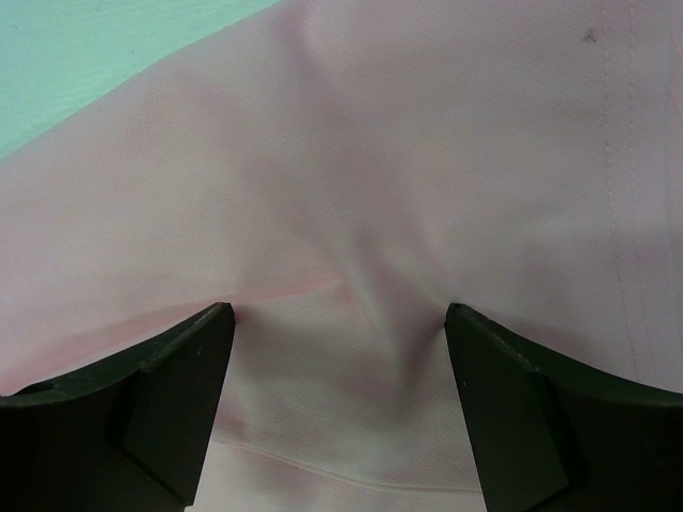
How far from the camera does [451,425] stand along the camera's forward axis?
0.483ft

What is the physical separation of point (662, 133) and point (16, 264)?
24.2cm

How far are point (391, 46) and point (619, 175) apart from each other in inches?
3.43

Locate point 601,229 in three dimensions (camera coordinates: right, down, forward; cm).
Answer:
(8.6, -0.8, 13.6)

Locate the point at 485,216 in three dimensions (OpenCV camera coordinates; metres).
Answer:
(0.049, -0.013, 0.140)

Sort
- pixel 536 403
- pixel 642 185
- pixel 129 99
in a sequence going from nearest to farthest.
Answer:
pixel 536 403 < pixel 642 185 < pixel 129 99

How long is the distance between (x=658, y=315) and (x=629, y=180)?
0.149 ft

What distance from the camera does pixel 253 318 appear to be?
0.512ft

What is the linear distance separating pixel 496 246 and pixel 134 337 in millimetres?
140

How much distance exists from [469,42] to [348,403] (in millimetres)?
133

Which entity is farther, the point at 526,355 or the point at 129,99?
the point at 129,99

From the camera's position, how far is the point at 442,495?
0.490ft

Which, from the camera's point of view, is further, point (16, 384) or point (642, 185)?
point (16, 384)

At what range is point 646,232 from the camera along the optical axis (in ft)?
0.44

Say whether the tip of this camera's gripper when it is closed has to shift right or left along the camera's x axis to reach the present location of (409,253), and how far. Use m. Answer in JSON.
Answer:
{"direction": "right", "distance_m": 0.024}

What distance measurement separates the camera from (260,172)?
6.02 inches

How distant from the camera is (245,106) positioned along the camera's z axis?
15.2 cm

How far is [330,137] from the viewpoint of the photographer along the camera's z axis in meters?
0.15

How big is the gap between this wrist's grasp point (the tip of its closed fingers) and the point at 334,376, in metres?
0.02

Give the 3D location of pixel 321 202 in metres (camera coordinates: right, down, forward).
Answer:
(-0.006, -0.018, 0.148)

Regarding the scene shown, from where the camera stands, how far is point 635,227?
0.14 meters

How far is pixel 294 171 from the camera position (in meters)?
0.15

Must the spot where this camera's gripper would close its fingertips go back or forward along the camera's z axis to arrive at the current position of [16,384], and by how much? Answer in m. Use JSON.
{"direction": "forward", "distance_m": 0.022}

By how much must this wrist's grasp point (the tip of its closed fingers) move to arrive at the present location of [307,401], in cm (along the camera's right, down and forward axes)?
(-1.1, 3.3, 0.5)

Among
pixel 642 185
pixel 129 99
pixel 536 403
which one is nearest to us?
pixel 536 403

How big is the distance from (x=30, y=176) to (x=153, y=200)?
0.177ft

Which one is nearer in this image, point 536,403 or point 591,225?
point 536,403
